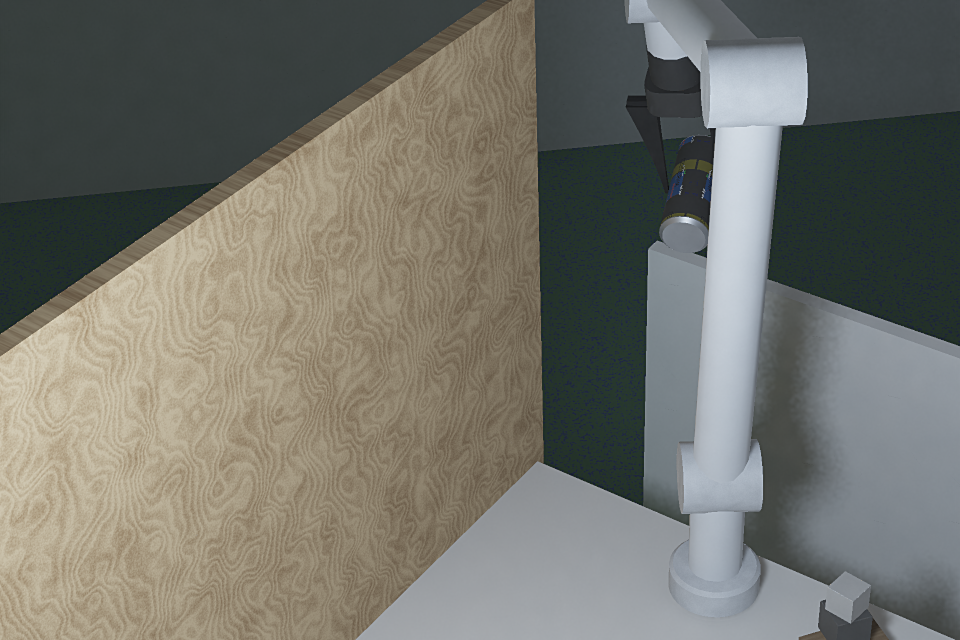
additional distance the spot at column 741, row 11 beyond the block seen at column 848, row 597: 8.2 ft
point-to-point distance the spot at column 56, row 7–the block seen at column 848, row 597: 9.1 ft
excess range of the spot at column 56, row 7 relative to the spot at column 730, row 230: 8.2 ft
the spot at column 779, row 557 depth estimate: 8.0 ft
distance the spot at column 779, row 557 to the can seen at column 689, row 197: 2.0 ft
the spot at column 882, row 196 depth from viewpoint: 14.2 ft
